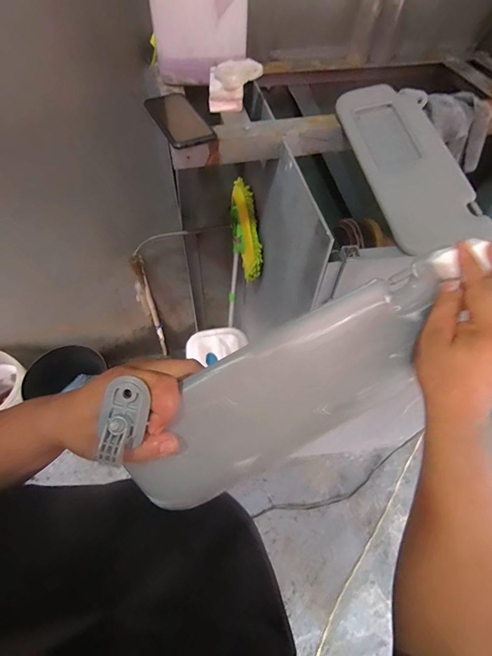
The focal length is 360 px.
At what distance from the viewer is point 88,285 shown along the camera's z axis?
1326 millimetres

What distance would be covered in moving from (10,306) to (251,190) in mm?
1039

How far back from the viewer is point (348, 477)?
151.1 centimetres

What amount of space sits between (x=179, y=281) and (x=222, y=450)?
108.9 centimetres

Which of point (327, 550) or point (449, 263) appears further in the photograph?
point (327, 550)

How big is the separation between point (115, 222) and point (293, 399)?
1.103 m

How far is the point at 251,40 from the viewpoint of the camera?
0.789 metres

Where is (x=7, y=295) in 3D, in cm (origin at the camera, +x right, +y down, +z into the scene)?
(-89.1, -12.3, 133.2)

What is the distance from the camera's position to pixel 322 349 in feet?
1.105

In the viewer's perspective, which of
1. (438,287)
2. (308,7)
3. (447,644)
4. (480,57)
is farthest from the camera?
(480,57)

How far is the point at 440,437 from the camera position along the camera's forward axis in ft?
1.072

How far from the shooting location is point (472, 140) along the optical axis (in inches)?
27.88

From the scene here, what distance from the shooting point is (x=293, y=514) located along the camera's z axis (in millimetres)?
1419

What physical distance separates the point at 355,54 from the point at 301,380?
2.818 feet

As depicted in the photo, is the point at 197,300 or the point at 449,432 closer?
the point at 449,432

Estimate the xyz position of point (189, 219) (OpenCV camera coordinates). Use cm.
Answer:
(-18.0, -34.3, 112.4)

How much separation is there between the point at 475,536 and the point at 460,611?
0.183ft

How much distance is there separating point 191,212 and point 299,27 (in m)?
0.530

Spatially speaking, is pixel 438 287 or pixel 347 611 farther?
pixel 347 611

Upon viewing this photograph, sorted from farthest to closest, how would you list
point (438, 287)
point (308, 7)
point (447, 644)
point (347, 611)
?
1. point (347, 611)
2. point (308, 7)
3. point (438, 287)
4. point (447, 644)

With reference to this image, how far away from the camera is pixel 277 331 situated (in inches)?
12.90

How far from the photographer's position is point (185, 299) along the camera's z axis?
1.443 meters

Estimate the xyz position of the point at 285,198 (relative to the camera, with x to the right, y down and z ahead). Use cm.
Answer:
(7.6, -25.2, 69.1)
